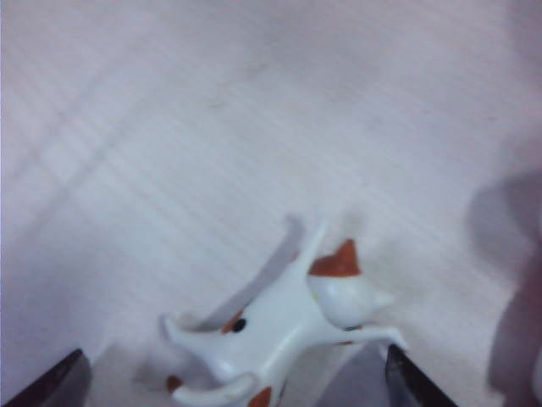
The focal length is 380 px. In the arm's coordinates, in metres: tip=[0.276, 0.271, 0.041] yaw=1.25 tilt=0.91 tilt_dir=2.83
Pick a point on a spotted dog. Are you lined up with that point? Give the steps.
Spotted dog: pixel (284, 326)
Going straight down, the gripper lands at: (239, 352)
Error right in the image ≈ 0.011 m
Error up in the image ≈ 0.006 m
Image right, in the arm's axes = (cos(yaw), sin(yaw)) = (cos(1.25), sin(1.25)) = (0.315, 0.949)
Image up, in the arm's axes = (-sin(yaw), cos(yaw)) = (-0.949, 0.315)
Move = error right × image right + error up × image up = 0.011 × (0.315, 0.949) + 0.006 × (-0.949, 0.315) = (-0.002, 0.012) m
Goal = tip + move = (0.276, 0.271) + (-0.002, 0.012) = (0.274, 0.283) m
Length of the move = √((-0.002)² + 0.012²) = 0.012 m
Lined up (within 0.02 m)? 0.012 < 0.02, so yes
